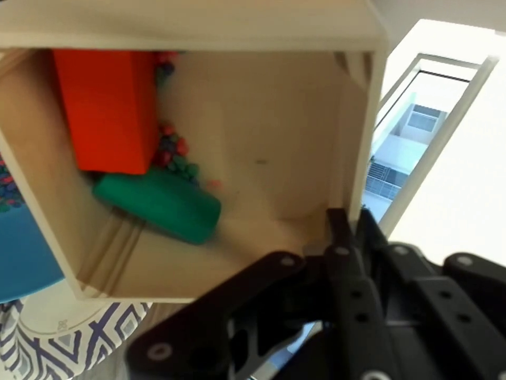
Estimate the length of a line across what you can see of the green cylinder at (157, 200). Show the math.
Actual span ≈ 3.0 cm
Endpoints: (147, 221), (172, 173)
Span in pixels = √((172 − 147)² + (221 − 173)²) = 54 px
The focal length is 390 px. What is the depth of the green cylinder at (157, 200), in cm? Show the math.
Depth = focal length × actual span ÷ span in pixels = 390 × 3.0 ÷ 54 = 21.7 cm
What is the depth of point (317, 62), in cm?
19.2
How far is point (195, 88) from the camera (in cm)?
19.9
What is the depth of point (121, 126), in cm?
17.5
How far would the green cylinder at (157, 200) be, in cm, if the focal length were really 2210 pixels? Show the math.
Depth = focal length × actual span ÷ span in pixels = 2210 × 3.0 ÷ 54 = 122.8 cm
